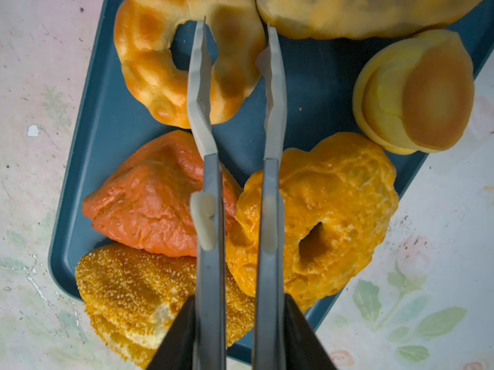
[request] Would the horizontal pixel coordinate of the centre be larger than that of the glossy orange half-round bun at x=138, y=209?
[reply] Yes
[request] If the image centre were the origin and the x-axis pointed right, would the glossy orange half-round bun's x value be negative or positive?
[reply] Negative
